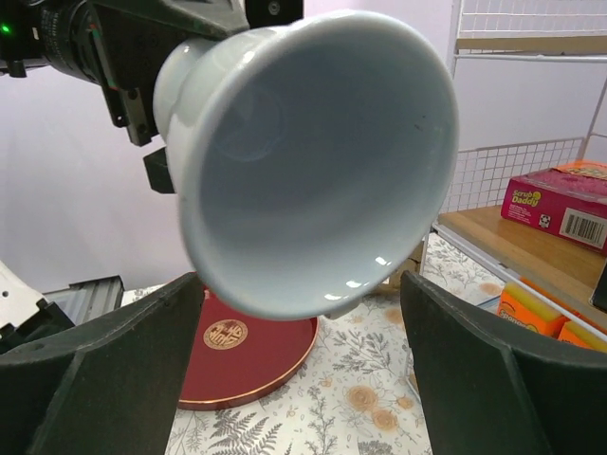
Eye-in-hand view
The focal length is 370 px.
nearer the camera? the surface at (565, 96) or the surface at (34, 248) The surface at (565, 96)
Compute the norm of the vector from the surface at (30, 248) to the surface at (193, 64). 0.744 m
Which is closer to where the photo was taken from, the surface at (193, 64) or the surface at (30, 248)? The surface at (193, 64)
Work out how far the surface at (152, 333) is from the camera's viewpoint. 0.102 m
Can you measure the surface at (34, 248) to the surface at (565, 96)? 0.946 m
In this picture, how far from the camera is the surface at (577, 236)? 0.324 m
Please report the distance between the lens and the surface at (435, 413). 0.110 m
